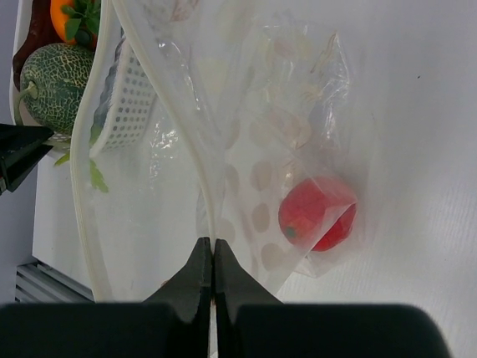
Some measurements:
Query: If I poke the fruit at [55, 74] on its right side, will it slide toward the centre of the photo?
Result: No
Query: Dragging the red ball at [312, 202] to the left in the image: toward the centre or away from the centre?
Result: Toward the centre
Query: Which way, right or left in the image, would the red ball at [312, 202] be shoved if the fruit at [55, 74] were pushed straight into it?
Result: Right
